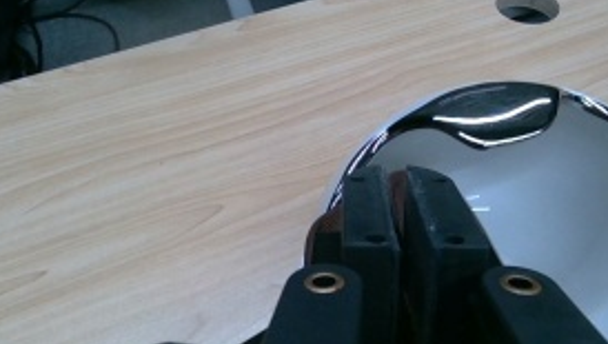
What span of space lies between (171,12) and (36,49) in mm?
426

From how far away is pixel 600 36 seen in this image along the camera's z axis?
0.34 m

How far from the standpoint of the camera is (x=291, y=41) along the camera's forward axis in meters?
0.38

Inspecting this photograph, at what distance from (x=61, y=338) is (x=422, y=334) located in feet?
0.73

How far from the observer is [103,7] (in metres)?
1.68

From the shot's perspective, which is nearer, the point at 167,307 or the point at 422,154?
the point at 422,154

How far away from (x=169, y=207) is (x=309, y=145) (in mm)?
92

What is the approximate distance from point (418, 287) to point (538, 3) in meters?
0.38

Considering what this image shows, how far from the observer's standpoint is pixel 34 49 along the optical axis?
1.58 m

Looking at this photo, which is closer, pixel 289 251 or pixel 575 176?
pixel 575 176

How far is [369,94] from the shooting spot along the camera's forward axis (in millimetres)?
329

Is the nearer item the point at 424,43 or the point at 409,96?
the point at 409,96

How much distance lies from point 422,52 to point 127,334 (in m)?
0.27

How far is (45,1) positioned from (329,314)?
2.00 metres

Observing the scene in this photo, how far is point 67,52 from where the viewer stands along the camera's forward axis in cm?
155.3

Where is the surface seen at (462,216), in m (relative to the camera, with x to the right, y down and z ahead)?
(0.029, 0.008, 0.085)

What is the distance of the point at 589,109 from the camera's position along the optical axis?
0.533 feet

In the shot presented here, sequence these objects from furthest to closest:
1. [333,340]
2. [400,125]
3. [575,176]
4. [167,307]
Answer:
[167,307], [575,176], [400,125], [333,340]

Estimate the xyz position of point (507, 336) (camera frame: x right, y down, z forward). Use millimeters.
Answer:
(26, 21, 59)

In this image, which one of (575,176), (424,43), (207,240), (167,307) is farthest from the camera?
(424,43)

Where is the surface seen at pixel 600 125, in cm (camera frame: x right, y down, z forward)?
(10.6, -1.7, 16.3)

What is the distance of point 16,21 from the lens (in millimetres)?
1581

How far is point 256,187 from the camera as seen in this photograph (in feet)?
0.95
